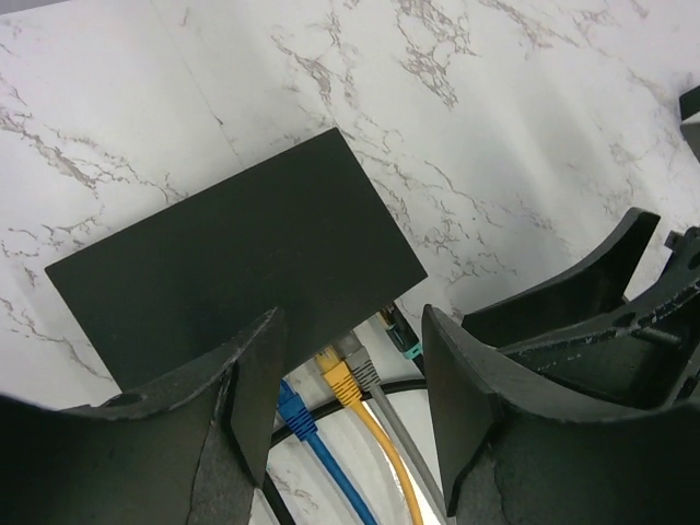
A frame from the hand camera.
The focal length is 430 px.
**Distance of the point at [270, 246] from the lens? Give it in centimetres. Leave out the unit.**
21.7

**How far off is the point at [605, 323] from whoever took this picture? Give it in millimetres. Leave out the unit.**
176

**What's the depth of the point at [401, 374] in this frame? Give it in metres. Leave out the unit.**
0.254

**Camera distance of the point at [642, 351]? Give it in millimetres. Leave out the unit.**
172

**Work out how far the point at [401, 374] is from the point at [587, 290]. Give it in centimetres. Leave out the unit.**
11.5

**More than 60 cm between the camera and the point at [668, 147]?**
No

